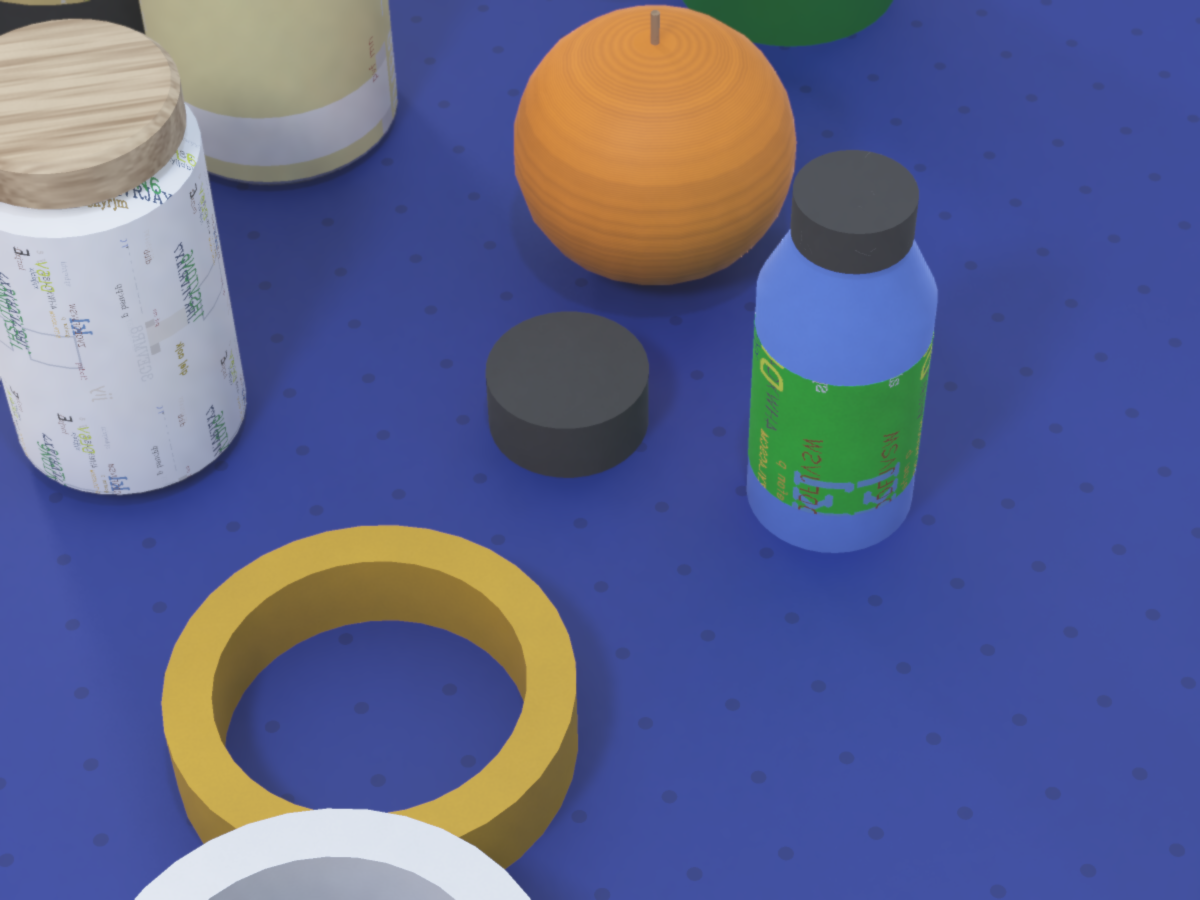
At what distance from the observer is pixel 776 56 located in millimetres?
773

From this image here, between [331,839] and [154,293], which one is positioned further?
[154,293]

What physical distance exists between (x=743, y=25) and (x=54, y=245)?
28.2 centimetres

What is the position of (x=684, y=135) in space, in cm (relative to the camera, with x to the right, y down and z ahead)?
(2.3, -8.5, 64.8)

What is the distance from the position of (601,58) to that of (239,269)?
0.429ft

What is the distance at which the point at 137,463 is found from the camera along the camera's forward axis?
2.079 feet

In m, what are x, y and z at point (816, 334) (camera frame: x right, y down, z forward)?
(0.052, -0.028, 0.577)

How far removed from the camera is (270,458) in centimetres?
65.8

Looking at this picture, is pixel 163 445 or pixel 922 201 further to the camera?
pixel 922 201

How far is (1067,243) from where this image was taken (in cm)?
71.2

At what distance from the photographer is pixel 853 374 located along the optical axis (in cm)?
58.2

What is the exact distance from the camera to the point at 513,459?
2.147 feet

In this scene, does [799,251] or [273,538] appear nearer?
[799,251]

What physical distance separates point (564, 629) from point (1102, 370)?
0.618 ft

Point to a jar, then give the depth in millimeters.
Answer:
(110, 264), 582 millimeters

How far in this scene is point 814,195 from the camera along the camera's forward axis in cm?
56.7

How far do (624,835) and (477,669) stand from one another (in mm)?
62

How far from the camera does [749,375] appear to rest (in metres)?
0.677

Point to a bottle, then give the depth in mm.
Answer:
(841, 358), 578 mm
